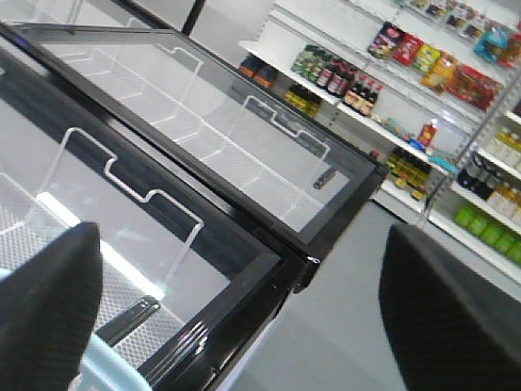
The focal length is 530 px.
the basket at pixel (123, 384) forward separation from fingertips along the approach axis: 19.1 cm
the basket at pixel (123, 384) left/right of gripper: left
